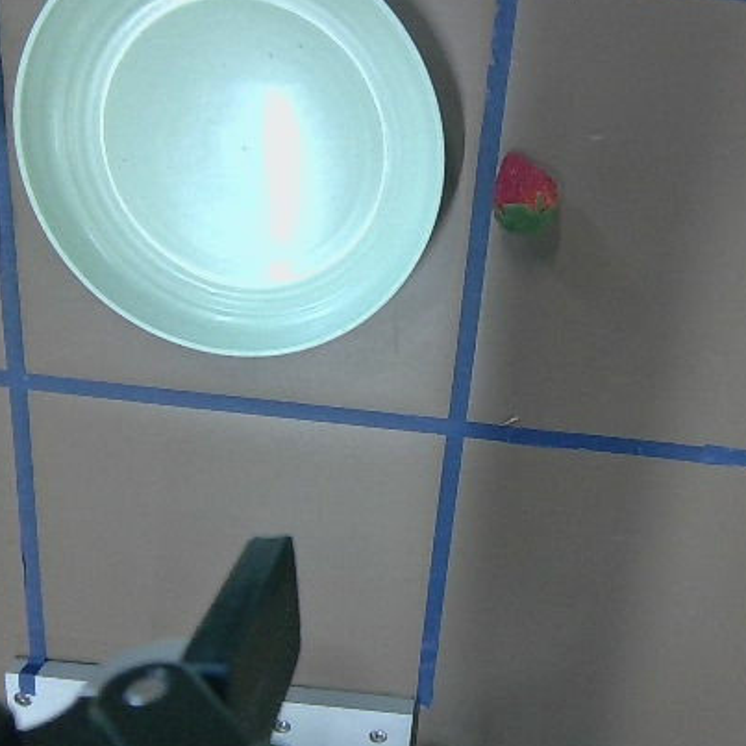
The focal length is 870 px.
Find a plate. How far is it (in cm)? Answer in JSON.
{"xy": [228, 139], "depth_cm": 41.3}
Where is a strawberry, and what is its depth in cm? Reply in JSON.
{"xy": [524, 187], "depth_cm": 39.9}
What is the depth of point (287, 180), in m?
0.418
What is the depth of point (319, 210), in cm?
42.2
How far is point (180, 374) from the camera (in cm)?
46.2
